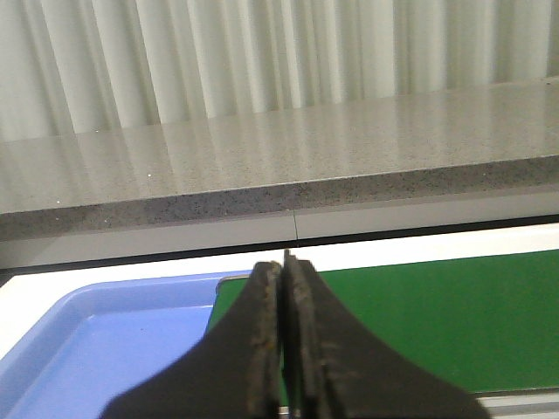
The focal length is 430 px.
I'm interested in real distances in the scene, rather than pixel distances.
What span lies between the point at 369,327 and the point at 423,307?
0.152 ft

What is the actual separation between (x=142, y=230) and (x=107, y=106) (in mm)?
638

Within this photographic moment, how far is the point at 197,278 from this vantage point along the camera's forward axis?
18.98 inches

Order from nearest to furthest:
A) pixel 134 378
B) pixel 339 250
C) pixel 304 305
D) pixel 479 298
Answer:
pixel 304 305 < pixel 479 298 < pixel 134 378 < pixel 339 250

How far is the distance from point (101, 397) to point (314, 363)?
37.5cm

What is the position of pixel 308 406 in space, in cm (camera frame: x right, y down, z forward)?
(0.5, 3.6, 7.2)

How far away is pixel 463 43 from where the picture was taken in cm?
101.3

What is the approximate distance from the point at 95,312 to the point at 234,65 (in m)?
0.73

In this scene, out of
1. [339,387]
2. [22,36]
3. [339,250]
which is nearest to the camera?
[339,387]

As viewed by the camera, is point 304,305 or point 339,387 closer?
point 339,387

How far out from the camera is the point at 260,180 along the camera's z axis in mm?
583

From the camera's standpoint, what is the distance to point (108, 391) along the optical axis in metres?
0.38

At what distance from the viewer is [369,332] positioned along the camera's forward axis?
0.08 metres

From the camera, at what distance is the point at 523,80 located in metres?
1.01

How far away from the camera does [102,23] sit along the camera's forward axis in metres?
1.03

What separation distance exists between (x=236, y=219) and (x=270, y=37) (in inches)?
24.57

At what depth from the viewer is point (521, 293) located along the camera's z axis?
0.33 metres

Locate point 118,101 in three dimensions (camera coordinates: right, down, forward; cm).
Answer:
(-40.9, -22.4, 108.8)

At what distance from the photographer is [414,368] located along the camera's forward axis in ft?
0.21

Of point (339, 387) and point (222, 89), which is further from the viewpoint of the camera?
point (222, 89)

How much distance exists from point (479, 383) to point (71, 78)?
3.631 feet

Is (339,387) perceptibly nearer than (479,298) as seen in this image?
Yes

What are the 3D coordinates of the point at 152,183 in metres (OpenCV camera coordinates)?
(-0.189, -0.009, 0.635)
